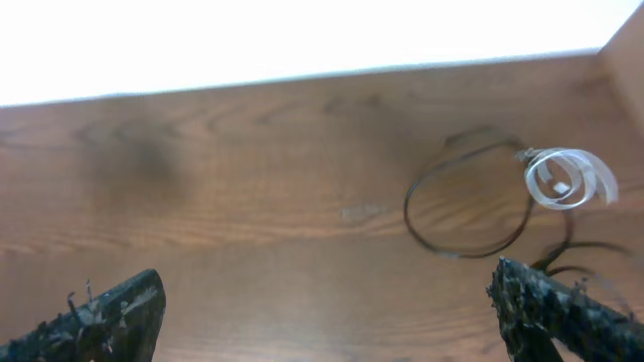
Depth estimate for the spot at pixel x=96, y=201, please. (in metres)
0.613 m.
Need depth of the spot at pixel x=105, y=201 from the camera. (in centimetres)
61.1 cm.
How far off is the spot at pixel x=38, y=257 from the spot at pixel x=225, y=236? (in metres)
0.345 m.
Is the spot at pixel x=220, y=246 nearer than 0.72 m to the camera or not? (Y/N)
Y.
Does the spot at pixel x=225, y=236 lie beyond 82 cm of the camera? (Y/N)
N.
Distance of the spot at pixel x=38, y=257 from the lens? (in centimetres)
57.8 cm.
